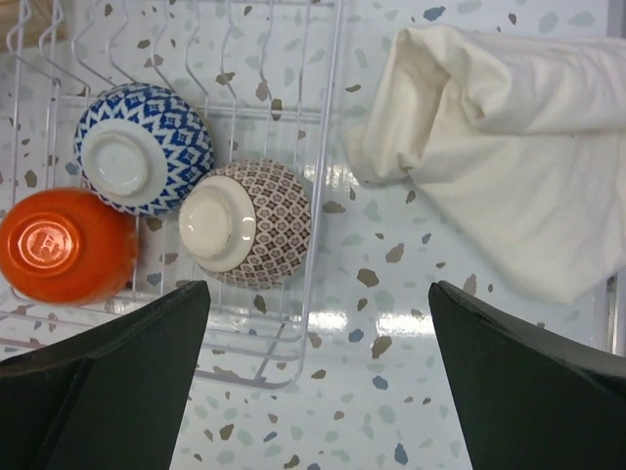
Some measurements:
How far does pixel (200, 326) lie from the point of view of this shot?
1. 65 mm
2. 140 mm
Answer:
2
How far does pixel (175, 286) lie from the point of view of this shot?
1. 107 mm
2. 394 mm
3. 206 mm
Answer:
2
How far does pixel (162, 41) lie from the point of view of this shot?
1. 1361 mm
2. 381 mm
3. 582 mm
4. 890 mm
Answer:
2
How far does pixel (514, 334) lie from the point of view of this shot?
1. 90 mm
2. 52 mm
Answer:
1
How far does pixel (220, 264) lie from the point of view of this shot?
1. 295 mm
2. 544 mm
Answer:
1
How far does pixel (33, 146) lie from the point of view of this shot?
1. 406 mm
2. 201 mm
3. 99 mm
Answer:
1
